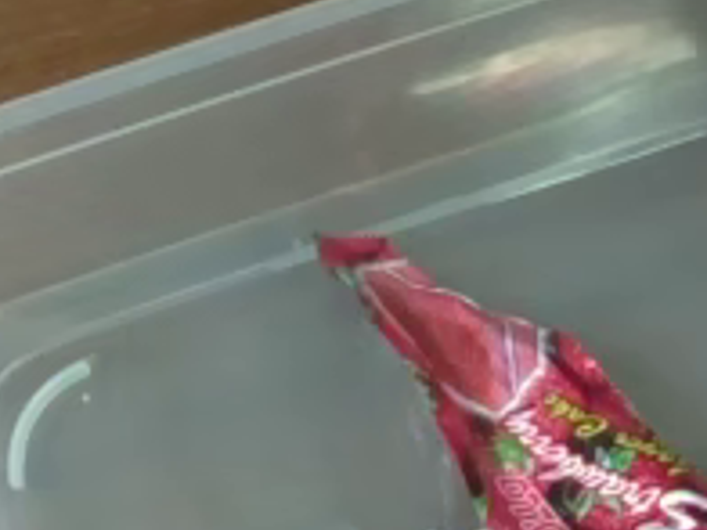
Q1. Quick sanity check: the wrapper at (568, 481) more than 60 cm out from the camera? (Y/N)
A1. N

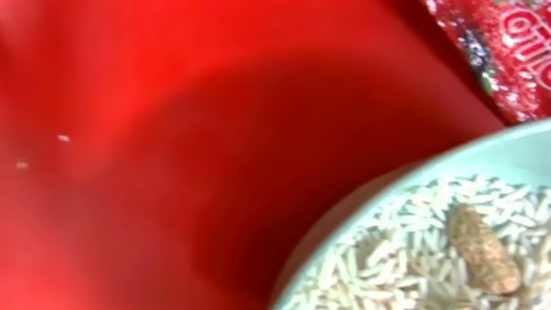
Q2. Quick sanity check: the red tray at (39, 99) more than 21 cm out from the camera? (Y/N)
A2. N

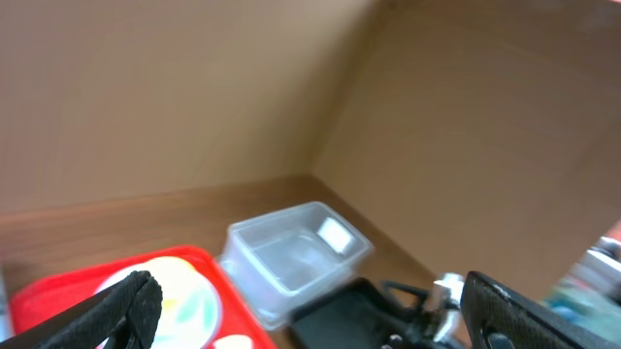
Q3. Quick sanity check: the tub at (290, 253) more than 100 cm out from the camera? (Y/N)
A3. N

